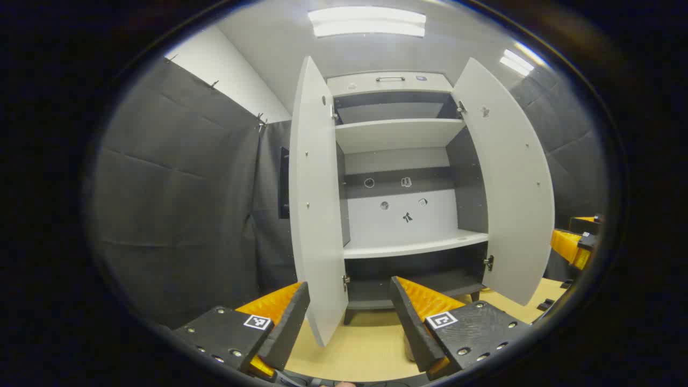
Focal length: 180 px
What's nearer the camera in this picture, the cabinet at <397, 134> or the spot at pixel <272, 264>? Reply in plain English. The cabinet at <397, 134> is nearer the lens.
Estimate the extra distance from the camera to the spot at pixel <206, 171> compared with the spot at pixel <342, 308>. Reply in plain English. Depth difference is 34.5 cm.
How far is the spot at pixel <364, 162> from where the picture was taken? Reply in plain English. 76.2 cm from the camera.
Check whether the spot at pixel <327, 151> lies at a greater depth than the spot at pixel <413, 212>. No.
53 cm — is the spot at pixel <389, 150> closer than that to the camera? No.
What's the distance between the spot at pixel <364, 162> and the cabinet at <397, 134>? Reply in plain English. That's roughly 22.1 cm.
